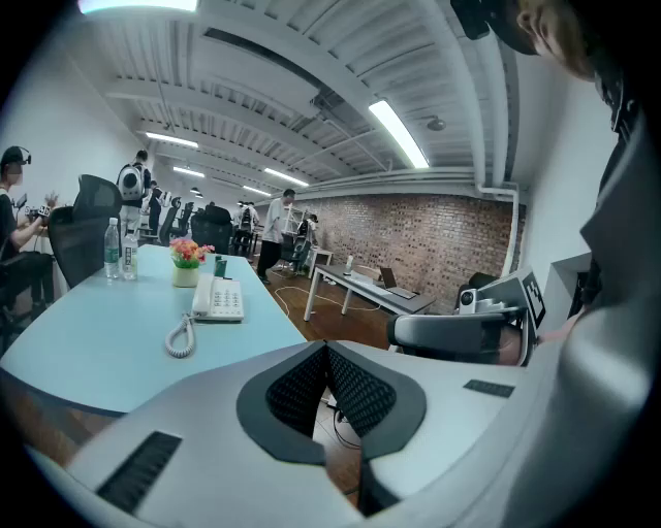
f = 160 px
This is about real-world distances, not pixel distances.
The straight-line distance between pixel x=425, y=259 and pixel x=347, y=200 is 8.2ft.
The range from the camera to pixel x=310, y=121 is 7.1ft.
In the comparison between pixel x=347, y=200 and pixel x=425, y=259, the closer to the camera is pixel x=425, y=259.
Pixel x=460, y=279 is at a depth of 6.7ft.
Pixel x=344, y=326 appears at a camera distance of 6.6ft.
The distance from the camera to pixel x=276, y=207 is 8.1ft.
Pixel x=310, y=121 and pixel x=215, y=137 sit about 9.1ft from each other.
